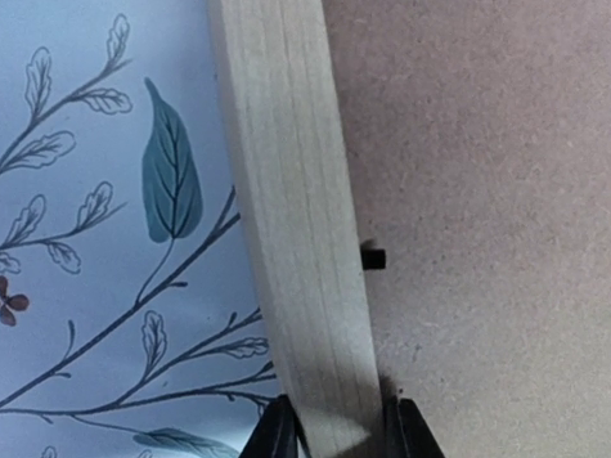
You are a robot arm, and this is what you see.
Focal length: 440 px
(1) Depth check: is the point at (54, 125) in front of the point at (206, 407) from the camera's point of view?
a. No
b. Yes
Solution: b
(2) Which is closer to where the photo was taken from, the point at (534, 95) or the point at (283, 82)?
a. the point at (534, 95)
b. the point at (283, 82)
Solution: b
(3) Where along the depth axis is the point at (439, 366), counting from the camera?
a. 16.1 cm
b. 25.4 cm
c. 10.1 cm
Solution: c
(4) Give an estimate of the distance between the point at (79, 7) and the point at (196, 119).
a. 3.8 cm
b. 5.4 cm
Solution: a
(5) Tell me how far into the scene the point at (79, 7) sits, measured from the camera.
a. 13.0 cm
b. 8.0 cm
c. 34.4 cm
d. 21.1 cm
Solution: b
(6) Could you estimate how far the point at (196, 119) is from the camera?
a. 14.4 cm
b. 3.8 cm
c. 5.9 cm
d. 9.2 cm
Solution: d
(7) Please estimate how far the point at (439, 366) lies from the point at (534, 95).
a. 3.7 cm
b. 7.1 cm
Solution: b
